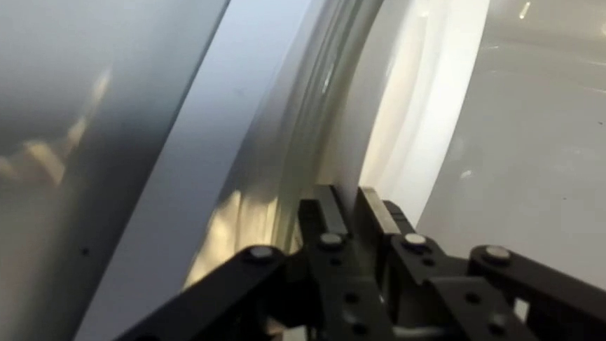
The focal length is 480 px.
I need to know which of the spot at pixel <239, 0> and the spot at pixel <499, 38> is farther from the camera. Use a full sentence. Seen from the camera, of the spot at pixel <239, 0> and the spot at pixel <499, 38> the further one is the spot at pixel <499, 38>.
I need to know which of the spot at pixel <61, 27> and the spot at pixel <216, 28> is farther from the camera. Use a full sentence. Seen from the camera, of the spot at pixel <61, 27> and the spot at pixel <216, 28> the further one is the spot at pixel <216, 28>.
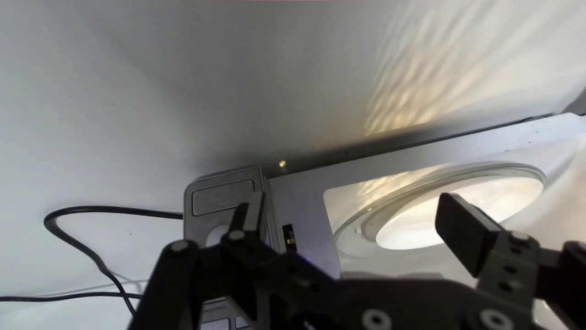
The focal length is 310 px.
I need to know which of the spot at pixel <574, 169> and the spot at pixel <338, 17> is farther from the camera. Use a full sentence. Seen from the camera, of the spot at pixel <574, 169> and the spot at pixel <338, 17> the further one is the spot at pixel <574, 169>.
I need to know which of the spot at pixel <45, 166> and the spot at pixel <382, 195> is farther from the camera. Use a full sentence. Seen from the camera, of the spot at pixel <45, 166> and the spot at pixel <382, 195> the further one is the spot at pixel <382, 195>.
